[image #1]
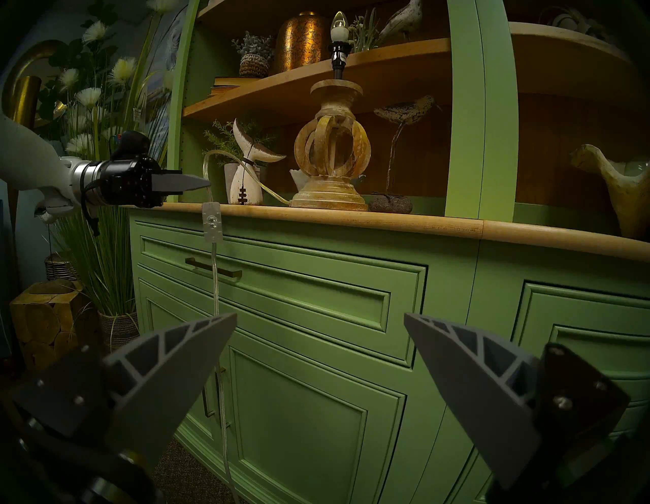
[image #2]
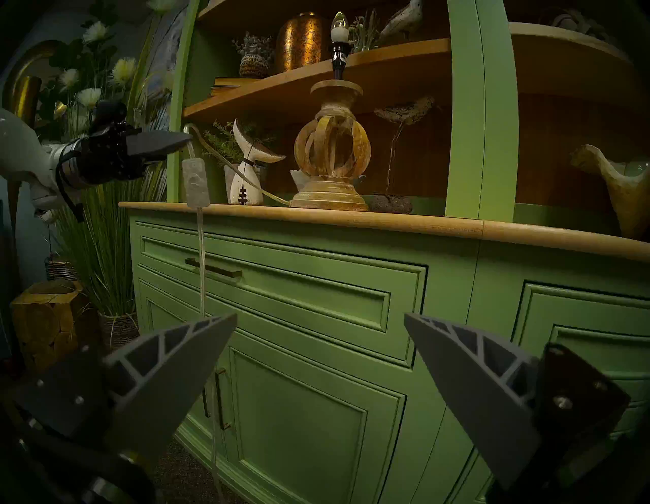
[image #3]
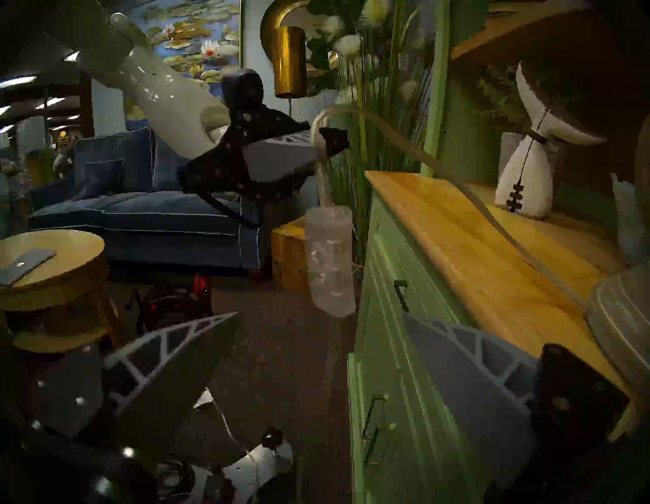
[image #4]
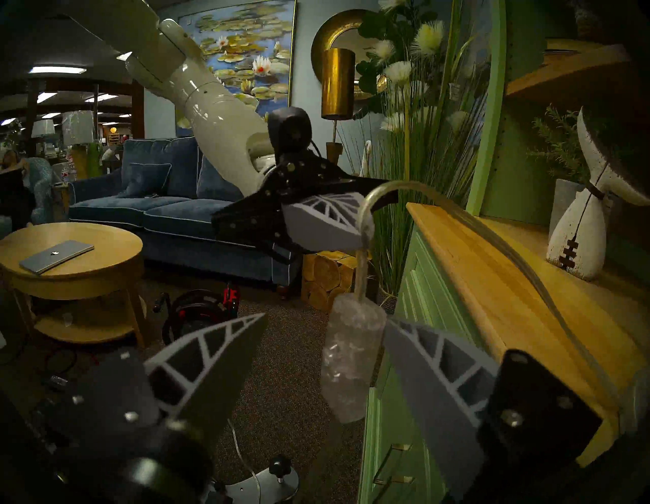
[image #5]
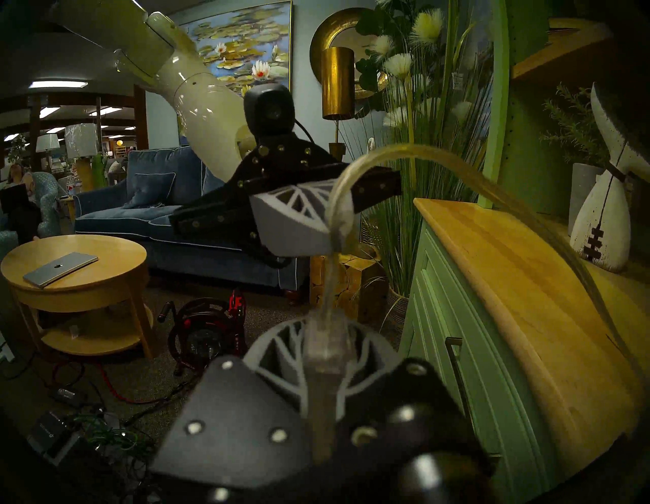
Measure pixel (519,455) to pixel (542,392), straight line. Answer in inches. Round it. Looks like 3 in.
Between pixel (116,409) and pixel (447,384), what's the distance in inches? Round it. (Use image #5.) Estimated: 45 in.
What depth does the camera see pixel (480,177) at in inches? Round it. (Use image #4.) It's 22 in away.
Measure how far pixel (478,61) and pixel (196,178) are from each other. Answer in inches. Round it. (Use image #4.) 86 in or so.
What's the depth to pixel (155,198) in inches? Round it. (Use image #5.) Around 79 in.
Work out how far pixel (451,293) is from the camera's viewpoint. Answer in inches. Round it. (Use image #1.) 11 in, roughly.
